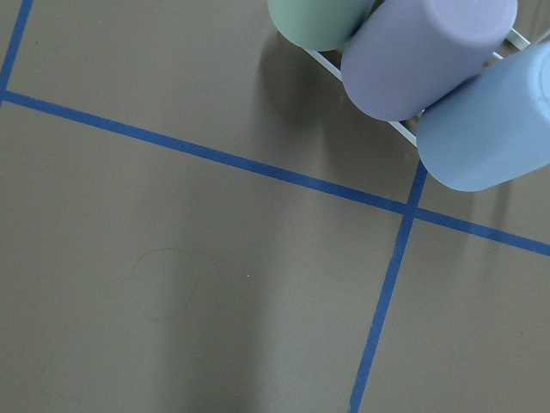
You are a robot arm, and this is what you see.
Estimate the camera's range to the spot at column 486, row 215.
353 millimetres
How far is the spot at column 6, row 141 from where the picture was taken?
374 millimetres
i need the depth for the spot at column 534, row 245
350 millimetres
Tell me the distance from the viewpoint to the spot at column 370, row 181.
359 millimetres
